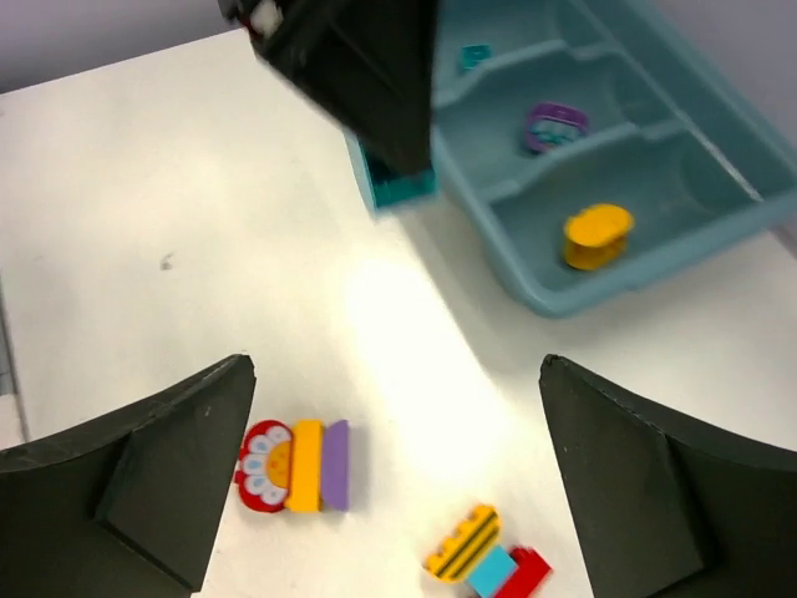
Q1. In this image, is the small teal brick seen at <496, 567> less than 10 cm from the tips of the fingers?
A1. no

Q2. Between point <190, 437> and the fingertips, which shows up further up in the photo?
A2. the fingertips

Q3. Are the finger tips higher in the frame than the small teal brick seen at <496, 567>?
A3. yes

